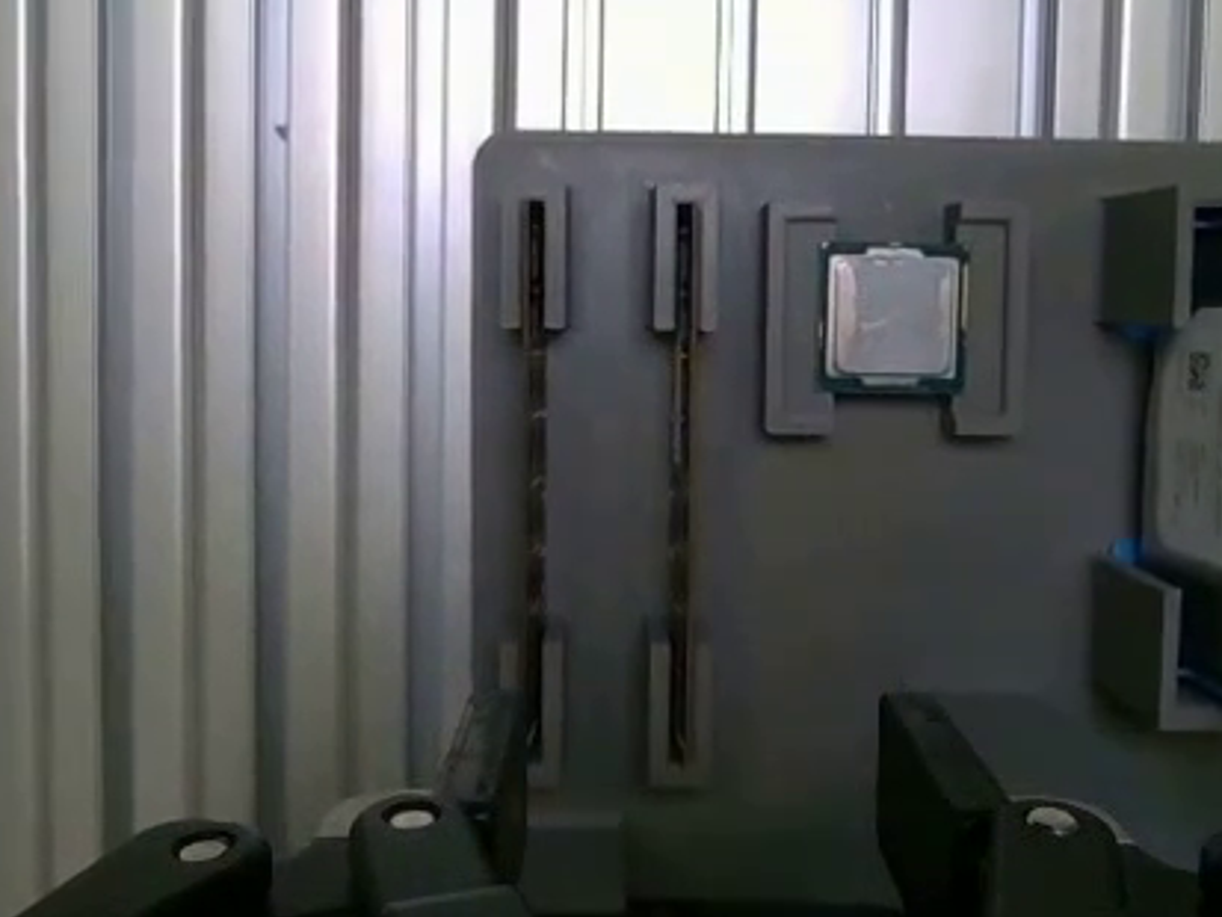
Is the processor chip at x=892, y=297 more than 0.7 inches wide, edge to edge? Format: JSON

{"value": true}

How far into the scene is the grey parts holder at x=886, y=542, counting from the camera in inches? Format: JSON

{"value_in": 11.7}

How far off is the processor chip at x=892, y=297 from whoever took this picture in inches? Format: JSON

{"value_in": 11.2}

